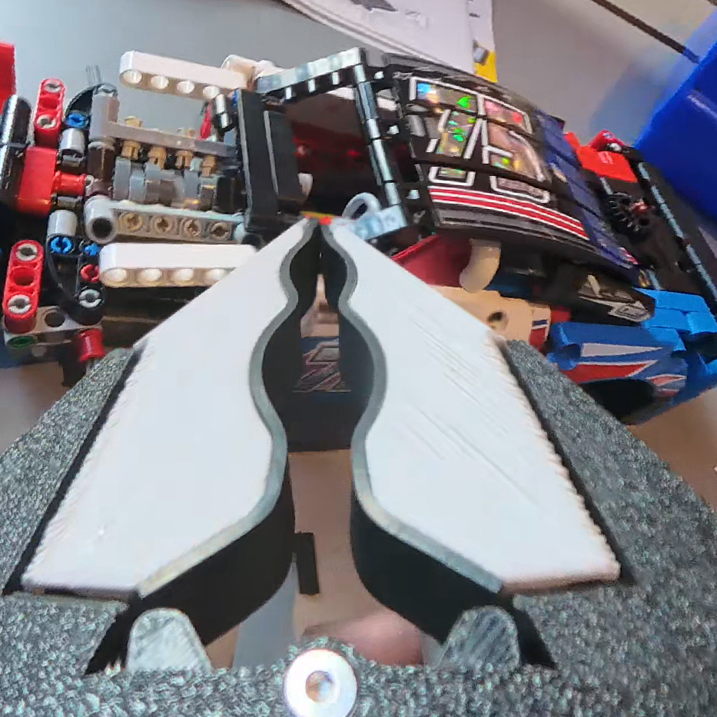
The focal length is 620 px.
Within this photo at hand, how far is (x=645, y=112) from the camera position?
418mm

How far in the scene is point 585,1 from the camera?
0.479 meters

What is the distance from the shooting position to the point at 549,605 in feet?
0.218

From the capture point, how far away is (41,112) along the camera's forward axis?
0.172 m

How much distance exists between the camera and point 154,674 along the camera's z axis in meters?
0.055

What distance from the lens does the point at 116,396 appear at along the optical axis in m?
0.086
